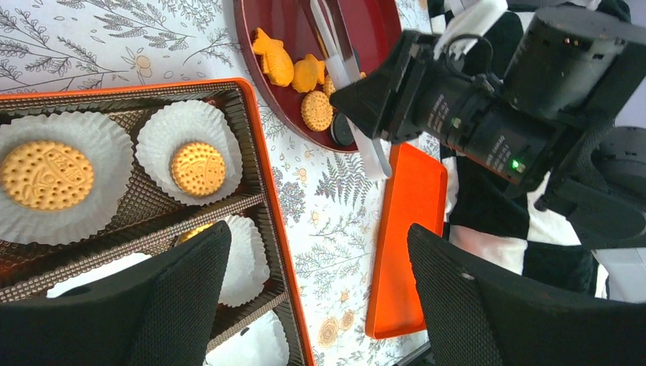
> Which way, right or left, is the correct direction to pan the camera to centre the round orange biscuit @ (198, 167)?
left
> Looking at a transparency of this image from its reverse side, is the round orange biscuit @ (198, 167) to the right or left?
right
